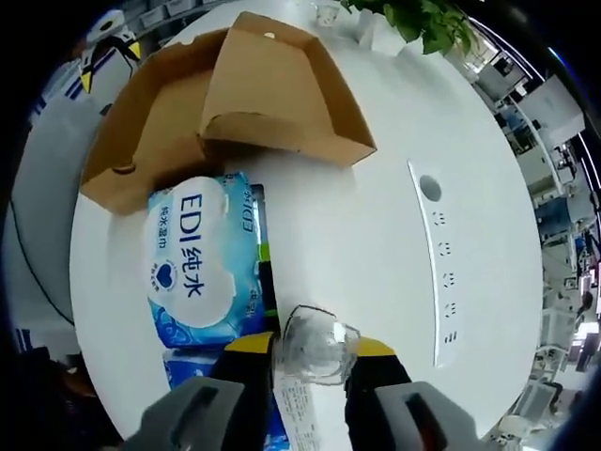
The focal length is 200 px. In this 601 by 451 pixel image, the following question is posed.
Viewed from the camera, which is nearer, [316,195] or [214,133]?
[214,133]

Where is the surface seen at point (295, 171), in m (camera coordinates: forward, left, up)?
(0.210, 0.015, 0.079)

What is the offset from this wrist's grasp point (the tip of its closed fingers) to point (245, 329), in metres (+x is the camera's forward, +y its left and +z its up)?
(0.002, 0.057, -0.008)

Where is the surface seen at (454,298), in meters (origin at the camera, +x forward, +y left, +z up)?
(0.214, -0.203, -0.077)

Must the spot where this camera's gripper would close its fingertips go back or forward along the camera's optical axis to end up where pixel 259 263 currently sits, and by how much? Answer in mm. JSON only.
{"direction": "forward", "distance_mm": 54}

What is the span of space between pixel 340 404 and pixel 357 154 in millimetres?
274

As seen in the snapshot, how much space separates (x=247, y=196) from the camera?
156 millimetres

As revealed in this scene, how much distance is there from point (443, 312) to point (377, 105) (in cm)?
32.8

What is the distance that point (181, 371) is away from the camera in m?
0.111

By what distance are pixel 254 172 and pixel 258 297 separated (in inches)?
5.24

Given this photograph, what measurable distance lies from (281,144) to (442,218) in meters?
0.232

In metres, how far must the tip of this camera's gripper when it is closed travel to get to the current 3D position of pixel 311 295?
0.062

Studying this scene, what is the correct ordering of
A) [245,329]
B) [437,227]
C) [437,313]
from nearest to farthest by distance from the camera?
[245,329] → [437,313] → [437,227]

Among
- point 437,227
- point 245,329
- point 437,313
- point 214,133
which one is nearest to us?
point 214,133

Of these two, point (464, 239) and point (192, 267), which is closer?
point (192, 267)

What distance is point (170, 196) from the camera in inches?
4.87

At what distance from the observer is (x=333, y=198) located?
0.692ft

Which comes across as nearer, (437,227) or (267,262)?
(267,262)

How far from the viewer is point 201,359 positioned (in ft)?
0.394

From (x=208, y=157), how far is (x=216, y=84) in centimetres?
7.6

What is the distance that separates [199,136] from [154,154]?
0.041 meters

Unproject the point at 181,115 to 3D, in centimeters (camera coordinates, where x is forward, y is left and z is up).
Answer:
(11.1, 10.3, 10.3)

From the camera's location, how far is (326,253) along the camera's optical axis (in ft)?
0.653

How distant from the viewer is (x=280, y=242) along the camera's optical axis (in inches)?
7.63

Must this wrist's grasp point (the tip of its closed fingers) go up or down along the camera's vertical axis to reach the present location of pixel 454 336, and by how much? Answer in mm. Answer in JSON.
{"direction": "down", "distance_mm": 79}

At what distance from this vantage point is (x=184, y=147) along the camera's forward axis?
4.47 inches

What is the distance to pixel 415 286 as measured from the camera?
207mm
